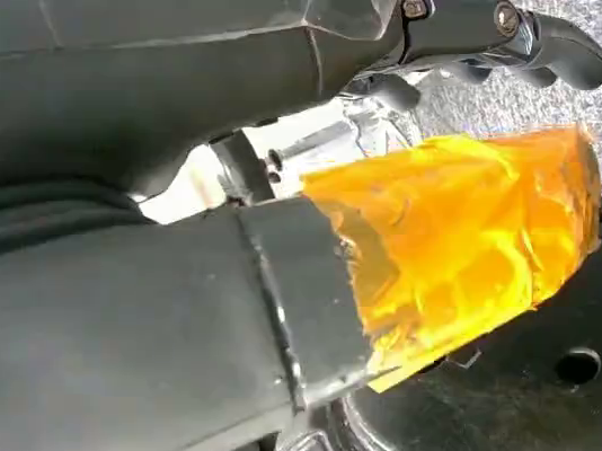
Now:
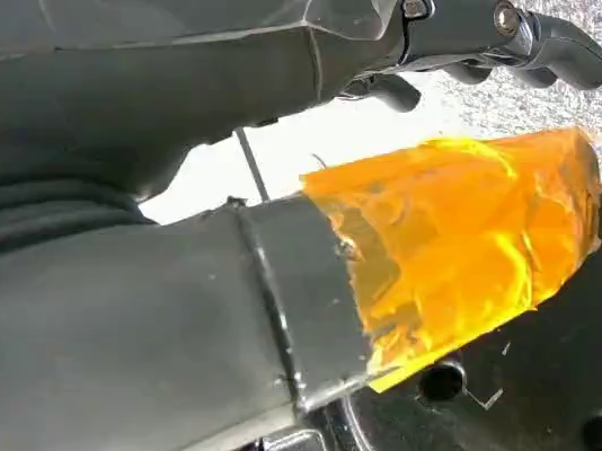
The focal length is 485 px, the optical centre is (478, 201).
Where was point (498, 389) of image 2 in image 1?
[477, 352]
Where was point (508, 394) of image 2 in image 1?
[487, 354]
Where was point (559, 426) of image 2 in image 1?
[533, 367]
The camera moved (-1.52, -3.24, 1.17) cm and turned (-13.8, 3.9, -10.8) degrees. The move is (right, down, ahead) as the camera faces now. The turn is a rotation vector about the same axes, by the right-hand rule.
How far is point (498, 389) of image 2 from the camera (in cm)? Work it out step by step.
In image 1: (477, 352)
Lens distortion: small
Corrected for the turn = (477, 352) rotated by (13.8, -3.9, 10.8) degrees = (428, 226)
Parallax in y = 226 − 389 = -163 px
Pixels from centre = 226 − 201 = 25 px
Depth = (focal length × move down − pixels from centre × move ahead) ÷ parallax = (485 × (-3.24) − 25 × 1.17) ÷ (-163) = (-1571.4 − 29.25) ÷ (-163) = -1600.65 ÷ (-163) = 9.8 cm
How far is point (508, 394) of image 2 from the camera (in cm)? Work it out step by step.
In image 1: (487, 354)
Lens distortion: small
Corrected for the turn = (487, 354) rotated by (13.8, -3.9, 10.8) degrees = (437, 229)
Parallax in y = 229 − 394 = -165 px
Pixels from centre = 229 − 201 = 28 px
Depth = (focal length × move down − pixels from centre × move ahead) ÷ parallax = (485 × (-3.24) − 28 × 1.17) ÷ (-165) = (-1571.4 − 32.76) ÷ (-165) = -1604.16 ÷ (-165) = 9.7 cm
